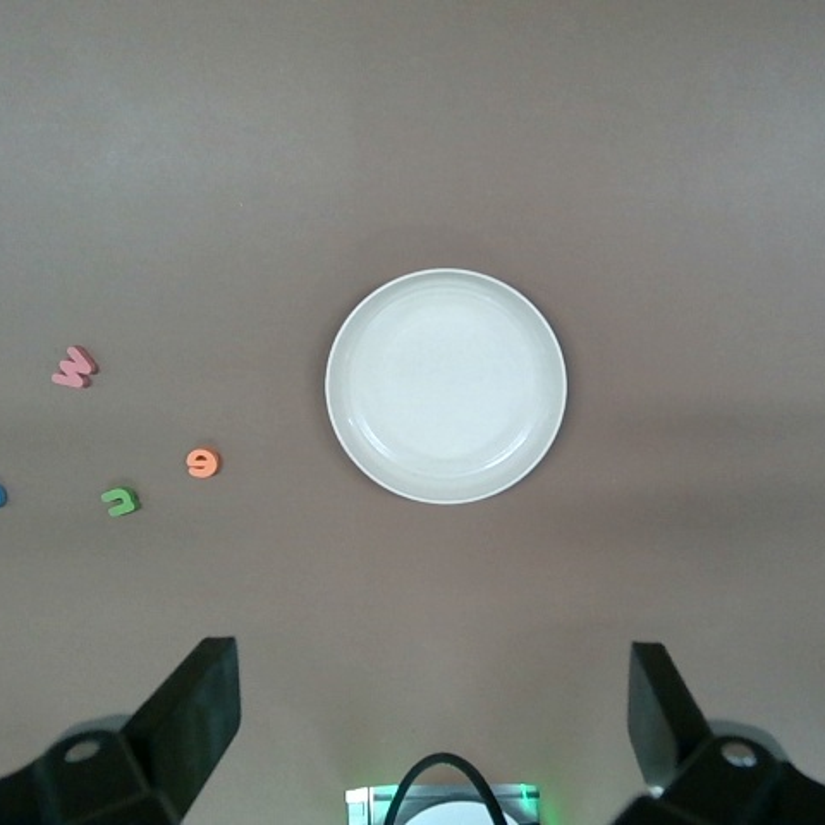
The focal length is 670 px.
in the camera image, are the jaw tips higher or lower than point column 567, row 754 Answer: The jaw tips are higher in the camera image.
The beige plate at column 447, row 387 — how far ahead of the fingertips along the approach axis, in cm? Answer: Looks like 41.3 cm.
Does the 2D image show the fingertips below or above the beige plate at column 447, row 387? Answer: In the 2D image, the fingertips are below the beige plate at column 447, row 387.
